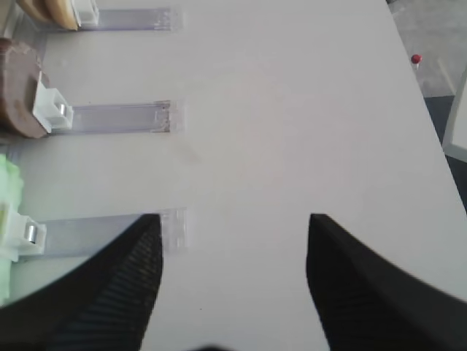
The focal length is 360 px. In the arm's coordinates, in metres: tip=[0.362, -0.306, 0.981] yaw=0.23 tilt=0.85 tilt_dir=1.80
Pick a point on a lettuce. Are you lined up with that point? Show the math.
Lettuce: at (9, 183)
Where the gripper would land if lowered vertically: (230, 303)
Offset right in the image ≈ -0.181 m
Offset up in the image ≈ 0.085 m
Image right, in the arm's axes = (cos(yaw), sin(yaw)) = (cos(0.23), sin(0.23)) = (0.974, 0.228)
Image up, in the arm's axes = (-sin(yaw), cos(yaw)) = (-0.228, 0.974)
Move = offset right × image right + offset up × image up = -0.181 × (0.974, 0.228) + 0.085 × (-0.228, 0.974) = (-0.196, 0.042) m
New position = tip + move = (0.362, -0.306) + (-0.196, 0.042) = (0.166, -0.264) m
Length of the move = √((-0.196)² + 0.042²) = 0.200 m
Lined up (within 0.02 m)? 0.200 ≥ 0.02, so no
